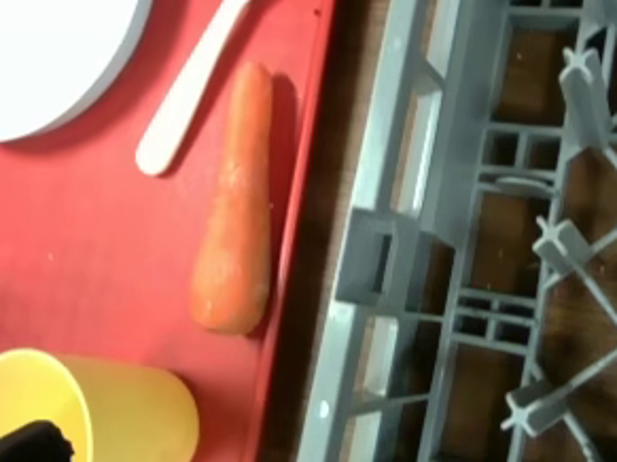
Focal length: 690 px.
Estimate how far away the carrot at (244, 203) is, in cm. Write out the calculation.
Real span ≈ 12.6 cm
Edge pixels: (223, 330), (266, 71)
Apparent span = √((266 - 223)² + (330 - 71)²) = 263 px
Distance = focal length × real span / apparent span = 690 × 12.6 / 263 = 33.1 cm
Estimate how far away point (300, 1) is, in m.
0.353
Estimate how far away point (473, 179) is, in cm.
28.8
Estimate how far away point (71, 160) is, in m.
0.389
